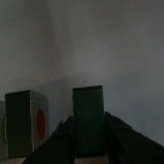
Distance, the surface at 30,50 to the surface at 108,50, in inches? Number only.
3.0
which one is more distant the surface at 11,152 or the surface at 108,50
surface at 108,50
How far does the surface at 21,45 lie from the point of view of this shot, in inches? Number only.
7.7
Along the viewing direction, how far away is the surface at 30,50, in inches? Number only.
7.7
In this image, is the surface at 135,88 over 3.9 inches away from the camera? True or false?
True
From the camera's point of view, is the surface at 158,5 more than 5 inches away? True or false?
True
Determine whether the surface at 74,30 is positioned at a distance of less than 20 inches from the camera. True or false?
True
